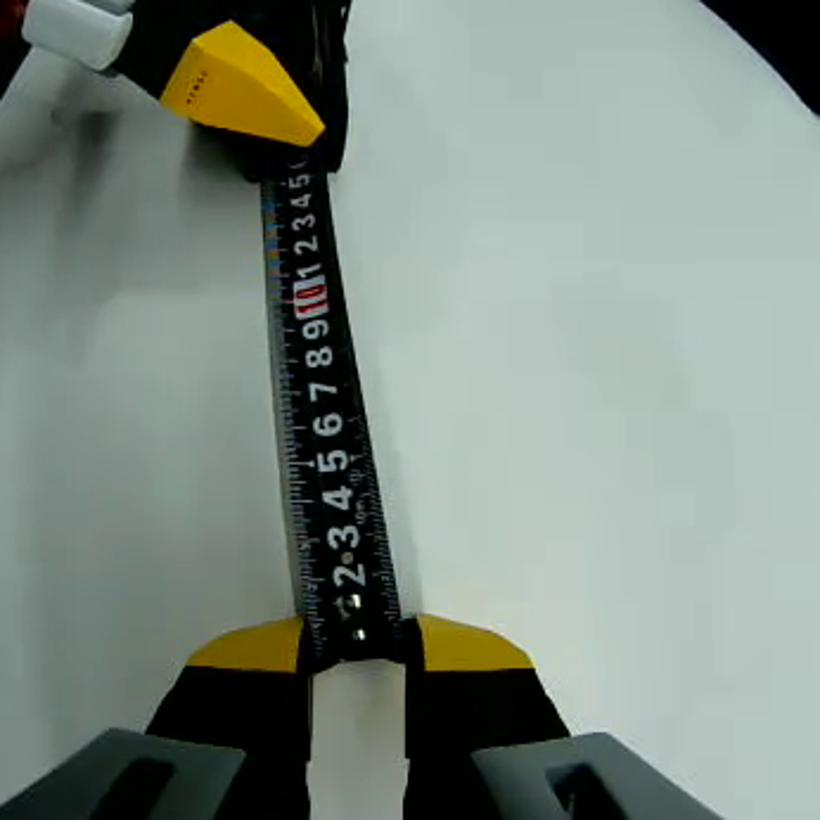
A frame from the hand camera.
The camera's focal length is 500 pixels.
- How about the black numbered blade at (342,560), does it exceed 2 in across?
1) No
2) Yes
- 1)
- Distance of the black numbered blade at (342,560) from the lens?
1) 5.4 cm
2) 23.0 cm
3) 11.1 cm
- 3)
